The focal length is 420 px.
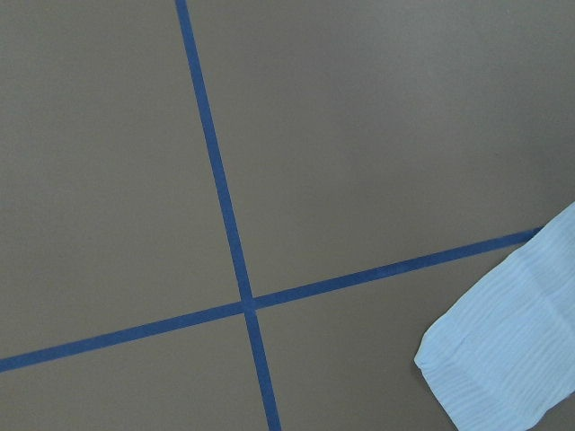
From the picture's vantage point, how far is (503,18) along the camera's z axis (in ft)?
1.36

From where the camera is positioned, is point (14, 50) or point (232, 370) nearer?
point (232, 370)

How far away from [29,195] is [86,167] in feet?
0.17

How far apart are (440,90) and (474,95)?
34mm

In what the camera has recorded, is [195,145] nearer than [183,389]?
No

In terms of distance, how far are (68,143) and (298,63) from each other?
0.22 meters

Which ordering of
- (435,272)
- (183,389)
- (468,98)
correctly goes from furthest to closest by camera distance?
1. (468,98)
2. (435,272)
3. (183,389)

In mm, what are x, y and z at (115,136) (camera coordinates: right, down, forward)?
(-151, -71, 365)

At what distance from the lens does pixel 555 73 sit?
411 mm

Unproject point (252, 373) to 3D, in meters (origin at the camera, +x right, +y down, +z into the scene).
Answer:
(-0.030, 0.127, 0.343)

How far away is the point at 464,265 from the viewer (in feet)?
1.22

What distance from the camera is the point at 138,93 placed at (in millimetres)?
373

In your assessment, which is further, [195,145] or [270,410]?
[195,145]

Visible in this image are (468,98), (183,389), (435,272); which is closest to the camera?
(183,389)

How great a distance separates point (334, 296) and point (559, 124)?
0.28m

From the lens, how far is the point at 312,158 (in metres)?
0.38

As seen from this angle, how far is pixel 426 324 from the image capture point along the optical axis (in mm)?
361

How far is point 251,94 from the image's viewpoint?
1.253 feet

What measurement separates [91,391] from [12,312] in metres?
0.09

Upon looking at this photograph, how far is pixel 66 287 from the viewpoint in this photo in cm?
34.2

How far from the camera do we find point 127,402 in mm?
332

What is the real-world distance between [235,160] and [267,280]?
0.359ft

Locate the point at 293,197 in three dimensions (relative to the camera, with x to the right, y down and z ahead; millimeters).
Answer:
(5, -18, 369)
